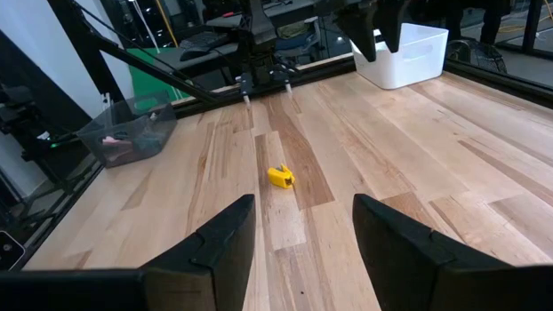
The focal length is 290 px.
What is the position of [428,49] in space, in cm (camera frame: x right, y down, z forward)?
(28.3, -19.7, 52.4)

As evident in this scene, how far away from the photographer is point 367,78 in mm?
635

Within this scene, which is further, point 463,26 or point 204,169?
point 463,26

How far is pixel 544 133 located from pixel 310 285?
13.26 inches

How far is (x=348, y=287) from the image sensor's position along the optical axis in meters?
0.237

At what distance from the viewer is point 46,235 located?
42.4 cm

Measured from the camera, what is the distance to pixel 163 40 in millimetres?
3704

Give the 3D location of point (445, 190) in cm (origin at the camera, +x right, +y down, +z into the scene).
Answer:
(18.0, 3.7, 30.1)

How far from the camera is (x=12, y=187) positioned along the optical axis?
2.604 metres

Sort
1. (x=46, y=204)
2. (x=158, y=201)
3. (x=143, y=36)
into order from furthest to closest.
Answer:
(x=143, y=36) → (x=46, y=204) → (x=158, y=201)

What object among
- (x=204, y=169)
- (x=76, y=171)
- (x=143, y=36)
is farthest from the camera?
(x=143, y=36)

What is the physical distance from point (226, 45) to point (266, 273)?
40.77 inches

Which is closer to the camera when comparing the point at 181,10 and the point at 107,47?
the point at 107,47

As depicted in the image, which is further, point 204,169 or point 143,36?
point 143,36

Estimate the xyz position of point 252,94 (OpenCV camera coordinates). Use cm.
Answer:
(-6.0, -15.1, 71.4)

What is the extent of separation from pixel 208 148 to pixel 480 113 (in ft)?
1.466

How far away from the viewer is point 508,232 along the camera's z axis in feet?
0.792

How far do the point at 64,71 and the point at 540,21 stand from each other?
4841 millimetres

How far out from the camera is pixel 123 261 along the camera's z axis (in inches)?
13.14

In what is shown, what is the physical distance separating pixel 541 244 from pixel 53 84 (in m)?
3.274

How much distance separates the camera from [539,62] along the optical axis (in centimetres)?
232.4

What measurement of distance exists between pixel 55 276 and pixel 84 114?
3307 mm

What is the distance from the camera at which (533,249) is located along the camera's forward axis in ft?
0.735
